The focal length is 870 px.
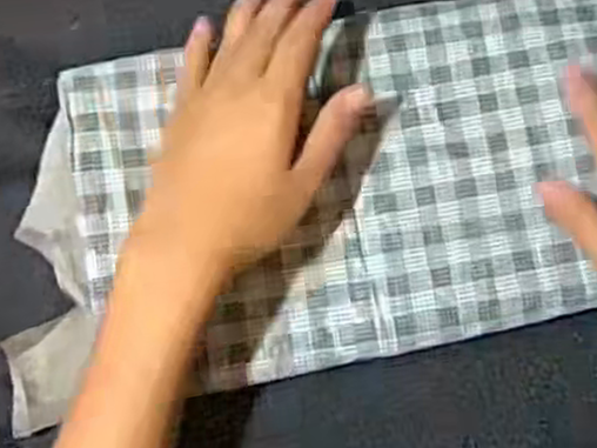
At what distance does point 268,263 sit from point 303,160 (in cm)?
6.5

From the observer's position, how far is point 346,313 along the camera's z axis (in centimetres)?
43.6

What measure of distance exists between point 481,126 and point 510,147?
0.02m

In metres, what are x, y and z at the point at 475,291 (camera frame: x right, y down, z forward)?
(0.088, 0.033, 0.429)

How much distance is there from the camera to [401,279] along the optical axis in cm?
43.5

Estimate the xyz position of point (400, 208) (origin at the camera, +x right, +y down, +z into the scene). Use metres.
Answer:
(0.052, -0.008, 0.441)

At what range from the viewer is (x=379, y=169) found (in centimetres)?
44.6

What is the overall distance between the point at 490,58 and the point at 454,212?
0.279 feet

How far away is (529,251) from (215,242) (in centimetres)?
15.7

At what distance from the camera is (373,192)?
0.44 metres

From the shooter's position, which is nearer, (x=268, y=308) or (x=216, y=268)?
(x=216, y=268)

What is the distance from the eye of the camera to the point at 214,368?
43.9cm

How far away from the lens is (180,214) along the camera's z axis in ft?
1.28

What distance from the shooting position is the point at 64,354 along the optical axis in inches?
18.05

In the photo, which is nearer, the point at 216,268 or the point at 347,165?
the point at 216,268

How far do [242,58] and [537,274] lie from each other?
179 mm

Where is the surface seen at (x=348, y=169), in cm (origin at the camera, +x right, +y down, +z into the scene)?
(2.6, -2.8, 44.7)

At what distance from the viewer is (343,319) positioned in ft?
1.43

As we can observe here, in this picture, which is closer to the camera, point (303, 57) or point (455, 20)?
point (303, 57)

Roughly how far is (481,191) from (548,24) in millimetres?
98

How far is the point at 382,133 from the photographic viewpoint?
44.8 cm
